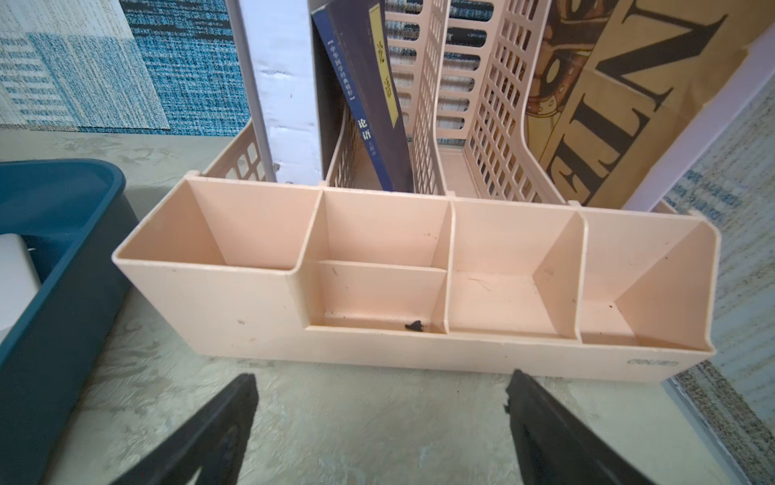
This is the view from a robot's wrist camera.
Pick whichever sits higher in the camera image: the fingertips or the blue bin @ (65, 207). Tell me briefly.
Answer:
In the camera image, the blue bin @ (65, 207) appears higher than the fingertips.
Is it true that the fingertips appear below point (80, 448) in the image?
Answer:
No.
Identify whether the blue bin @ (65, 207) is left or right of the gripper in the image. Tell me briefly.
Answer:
Left, no doubt.
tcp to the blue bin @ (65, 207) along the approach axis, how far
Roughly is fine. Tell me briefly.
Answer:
Estimated 154 millimetres.
